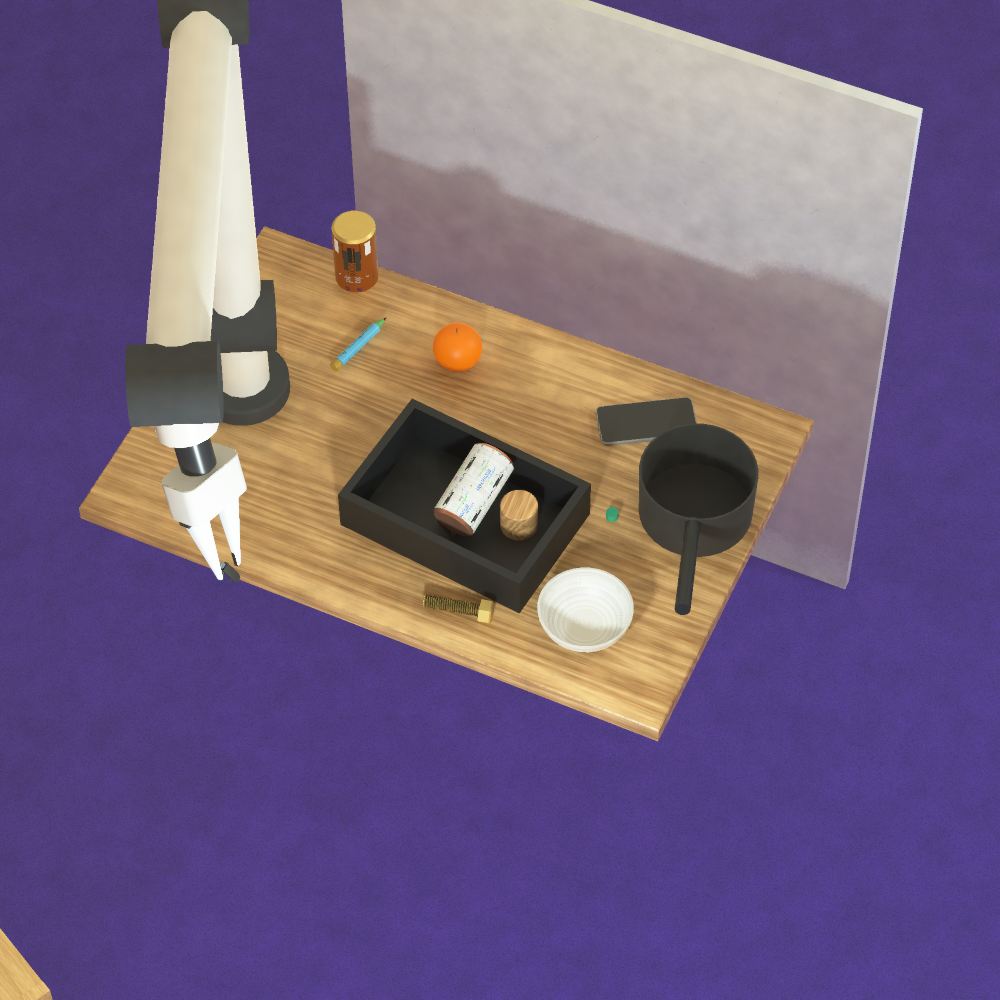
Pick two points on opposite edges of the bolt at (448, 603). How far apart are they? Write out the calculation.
Real size ≈ 10.2 cm
Edge pixels: (423, 599), (493, 612)
Size in pixels = √((493 - 423)² + (612 - 599)²) = 71 px
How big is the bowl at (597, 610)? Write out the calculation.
Real size ≈ 13.5 cm
Edge pixels: (537, 610), (633, 610)
Size in pixels = 633 - 537 = 96 px
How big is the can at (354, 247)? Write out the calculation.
Real size ≈ 12.9 cm
Edge pixels: (352, 211), (357, 292)
Size in pixels = √((357 - 352)² + (292 - 211)²) = 81 px
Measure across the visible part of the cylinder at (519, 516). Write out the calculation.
Real size ≈ 7.0 cm
Edge pixels: (519, 490), (519, 539)
Size in pixels = 539 - 490 = 49 px
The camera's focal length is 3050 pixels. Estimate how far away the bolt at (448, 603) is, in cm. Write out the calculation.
Depth = focal length · real size / size in pixels = 3050 · 10.2 / 71 = 438.2 cm
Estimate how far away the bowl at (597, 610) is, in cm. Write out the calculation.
Depth = focal length · real size / size in pixels = 3050 · 13.5 / 96 = 428.9 cm
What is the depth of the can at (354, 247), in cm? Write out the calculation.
Depth = focal length · real size / size in pixels = 3050 · 12.9 / 81 = 485.7 cm
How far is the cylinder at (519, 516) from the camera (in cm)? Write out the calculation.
Depth = focal length · real size / size in pixels = 3050 · 7.0 / 49 = 435.7 cm
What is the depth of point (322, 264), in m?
4.686
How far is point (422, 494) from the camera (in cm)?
443.0
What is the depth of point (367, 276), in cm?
462.5
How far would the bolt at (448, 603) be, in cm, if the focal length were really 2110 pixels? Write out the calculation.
Depth = focal length · real size / size in pixels = 2110 · 10.2 / 71 = 303.1 cm
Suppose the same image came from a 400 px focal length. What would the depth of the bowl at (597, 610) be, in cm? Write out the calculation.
Depth = focal length · real size / size in pixels = 400 · 13.5 / 96 = 56.2 cm
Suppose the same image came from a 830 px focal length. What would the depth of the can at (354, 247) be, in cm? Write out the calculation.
Depth = focal length · real size / size in pixels = 830 · 12.9 / 81 = 132.2 cm
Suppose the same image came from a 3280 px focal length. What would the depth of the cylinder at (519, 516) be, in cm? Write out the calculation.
Depth = focal length · real size / size in pixels = 3280 · 7.0 / 49 = 468.6 cm
